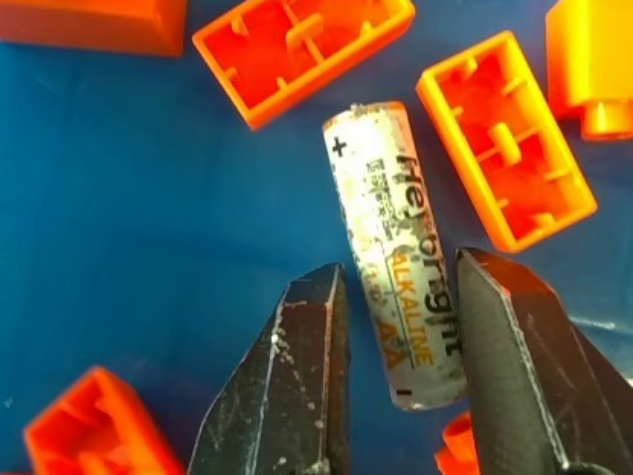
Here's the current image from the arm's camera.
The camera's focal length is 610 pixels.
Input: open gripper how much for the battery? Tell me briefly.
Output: Maybe 0.014 meters.
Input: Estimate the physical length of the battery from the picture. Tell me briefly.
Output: Probably 0.050 meters.
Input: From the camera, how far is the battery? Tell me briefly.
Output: Roughly 0.098 meters.
